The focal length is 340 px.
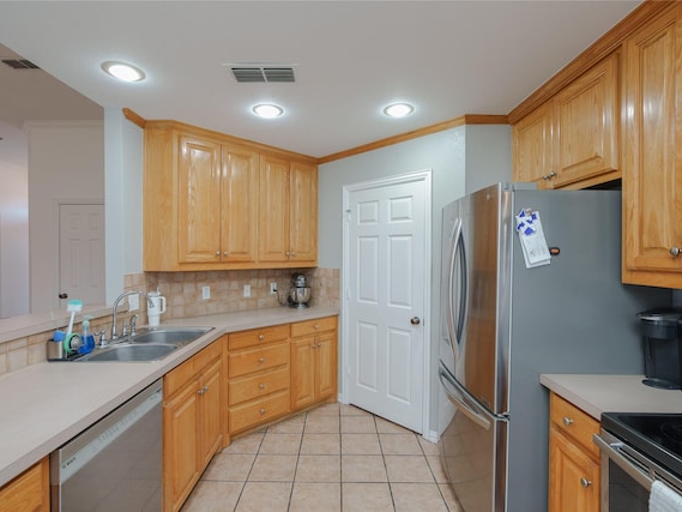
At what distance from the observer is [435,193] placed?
2.56 m

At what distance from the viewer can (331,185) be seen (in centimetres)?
337

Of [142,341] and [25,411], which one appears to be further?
[142,341]

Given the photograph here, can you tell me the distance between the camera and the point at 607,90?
1.60m

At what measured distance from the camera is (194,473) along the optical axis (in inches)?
77.0

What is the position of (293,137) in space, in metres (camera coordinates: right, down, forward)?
(-0.41, -1.00, 2.82)

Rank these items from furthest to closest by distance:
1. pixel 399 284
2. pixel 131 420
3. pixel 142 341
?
pixel 399 284 → pixel 142 341 → pixel 131 420

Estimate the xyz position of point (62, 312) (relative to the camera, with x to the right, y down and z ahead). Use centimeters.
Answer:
(-165, 33, 194)

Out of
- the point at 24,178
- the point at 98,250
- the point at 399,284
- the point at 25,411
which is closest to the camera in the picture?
the point at 25,411

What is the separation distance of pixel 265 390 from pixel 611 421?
224 centimetres

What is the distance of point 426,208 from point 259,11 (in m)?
1.72

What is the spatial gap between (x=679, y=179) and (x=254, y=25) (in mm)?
1737

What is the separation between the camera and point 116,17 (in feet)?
4.44

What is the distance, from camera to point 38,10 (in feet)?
4.30

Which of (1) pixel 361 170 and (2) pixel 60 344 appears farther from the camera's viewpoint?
(1) pixel 361 170

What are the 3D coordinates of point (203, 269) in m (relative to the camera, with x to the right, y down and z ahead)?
(-1.10, 0.10, 2.63)

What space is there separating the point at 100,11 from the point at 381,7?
3.70ft

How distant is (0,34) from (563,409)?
2919 millimetres

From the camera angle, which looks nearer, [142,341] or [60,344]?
[60,344]

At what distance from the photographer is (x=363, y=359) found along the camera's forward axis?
3.09 meters

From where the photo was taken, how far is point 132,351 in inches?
80.5

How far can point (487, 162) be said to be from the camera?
2.40m

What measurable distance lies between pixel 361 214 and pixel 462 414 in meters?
1.83
